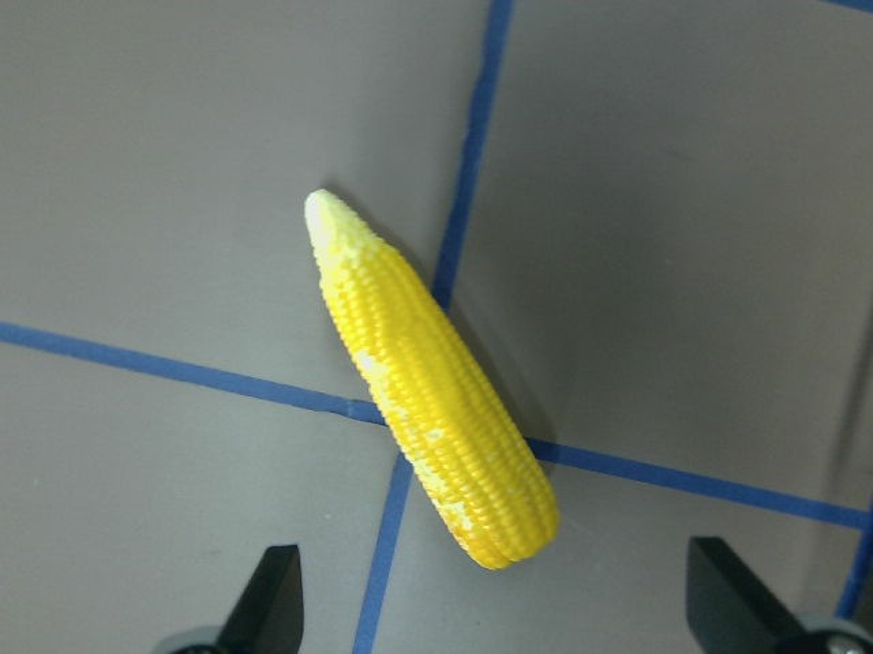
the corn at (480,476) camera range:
26.9 cm
